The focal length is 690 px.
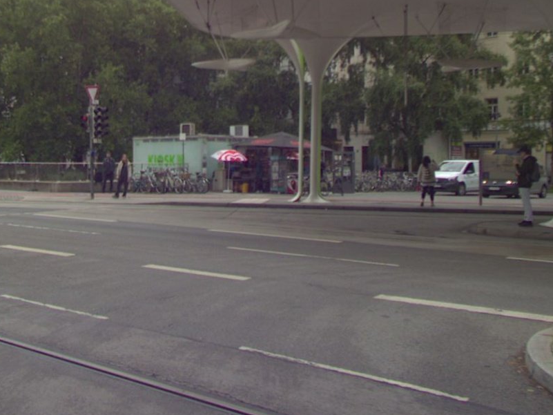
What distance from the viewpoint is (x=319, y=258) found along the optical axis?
421 inches

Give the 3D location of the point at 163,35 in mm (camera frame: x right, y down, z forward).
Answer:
(-10742, -15955, 64129)

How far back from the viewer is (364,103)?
55454mm

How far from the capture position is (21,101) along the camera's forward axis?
72551 mm

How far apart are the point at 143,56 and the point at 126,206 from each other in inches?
2232

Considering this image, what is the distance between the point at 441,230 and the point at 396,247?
4801 mm

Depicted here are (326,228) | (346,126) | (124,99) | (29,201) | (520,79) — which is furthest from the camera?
(124,99)

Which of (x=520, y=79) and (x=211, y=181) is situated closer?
(x=211, y=181)

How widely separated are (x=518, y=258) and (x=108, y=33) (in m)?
57.7

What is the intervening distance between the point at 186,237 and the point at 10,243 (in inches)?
144

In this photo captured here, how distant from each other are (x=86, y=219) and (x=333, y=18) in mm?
11330

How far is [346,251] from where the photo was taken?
38.8 ft

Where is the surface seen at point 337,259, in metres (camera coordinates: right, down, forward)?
(0.87, 0.74, 10.71)

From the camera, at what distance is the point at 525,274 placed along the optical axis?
9839 mm

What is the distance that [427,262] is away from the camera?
10.8 m

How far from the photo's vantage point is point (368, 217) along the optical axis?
2085 centimetres

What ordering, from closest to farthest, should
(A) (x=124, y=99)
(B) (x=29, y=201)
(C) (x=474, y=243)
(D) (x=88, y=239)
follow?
1. (D) (x=88, y=239)
2. (C) (x=474, y=243)
3. (B) (x=29, y=201)
4. (A) (x=124, y=99)

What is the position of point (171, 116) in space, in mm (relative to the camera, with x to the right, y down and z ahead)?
(-10047, -8439, 65101)

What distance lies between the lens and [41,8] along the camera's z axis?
6099 cm

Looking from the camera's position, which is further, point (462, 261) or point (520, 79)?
point (520, 79)

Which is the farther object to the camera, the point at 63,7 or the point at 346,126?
the point at 63,7

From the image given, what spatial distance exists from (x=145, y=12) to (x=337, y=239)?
53.8m

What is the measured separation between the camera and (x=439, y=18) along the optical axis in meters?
25.6
